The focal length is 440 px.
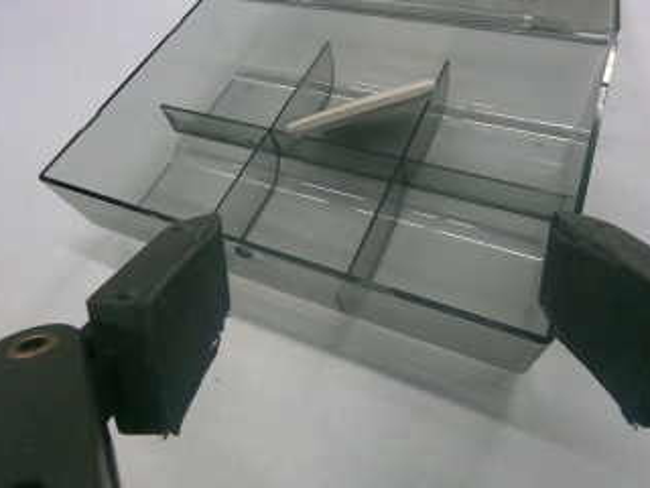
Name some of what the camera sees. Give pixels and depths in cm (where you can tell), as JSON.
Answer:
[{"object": "clear smoky box", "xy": [492, 340]}, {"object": "white table", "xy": [3, 112], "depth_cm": 27.3}]

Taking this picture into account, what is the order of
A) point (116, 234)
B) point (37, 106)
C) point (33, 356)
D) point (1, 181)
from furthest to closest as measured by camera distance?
point (37, 106) → point (1, 181) → point (116, 234) → point (33, 356)

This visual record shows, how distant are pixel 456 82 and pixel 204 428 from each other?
17.5 centimetres

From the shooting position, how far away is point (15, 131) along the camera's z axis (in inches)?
10.27

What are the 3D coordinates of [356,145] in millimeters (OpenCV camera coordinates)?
(14, -44, 197)

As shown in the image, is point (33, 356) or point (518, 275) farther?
point (518, 275)

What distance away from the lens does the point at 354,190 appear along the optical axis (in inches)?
7.45

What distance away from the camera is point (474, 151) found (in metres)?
0.190

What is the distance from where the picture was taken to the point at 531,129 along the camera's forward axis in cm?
18.9

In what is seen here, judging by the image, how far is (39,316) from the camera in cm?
19.1

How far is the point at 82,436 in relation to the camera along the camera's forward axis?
2.04 inches

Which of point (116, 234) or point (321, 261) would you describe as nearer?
point (321, 261)

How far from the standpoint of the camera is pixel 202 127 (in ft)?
0.675

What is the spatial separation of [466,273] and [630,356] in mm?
91

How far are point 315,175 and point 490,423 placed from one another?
0.390 feet

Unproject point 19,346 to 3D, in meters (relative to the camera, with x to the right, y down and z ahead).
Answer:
(-0.045, 0.015, 0.067)

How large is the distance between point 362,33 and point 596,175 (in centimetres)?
11.9

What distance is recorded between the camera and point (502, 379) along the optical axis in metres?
0.143
